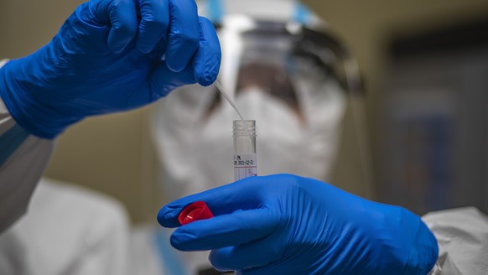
What's the camera's distance to the point at (276, 31) (centimetres)? Digits only. Answer: 78.4
What's the camera's distance to the transparent face shield at (262, 95) (centimetres)? Digits only. Answer: 79.0
What's the camera's distance to the red cap (centimetres)? Digits only. Answer: 46.4
